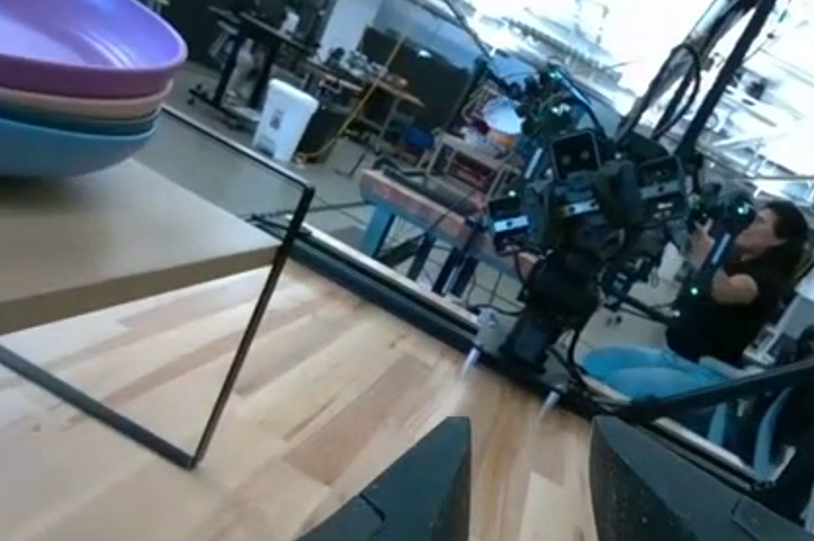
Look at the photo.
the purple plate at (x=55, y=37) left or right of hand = left
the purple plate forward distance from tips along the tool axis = 197 millimetres
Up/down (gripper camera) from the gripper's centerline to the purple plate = up
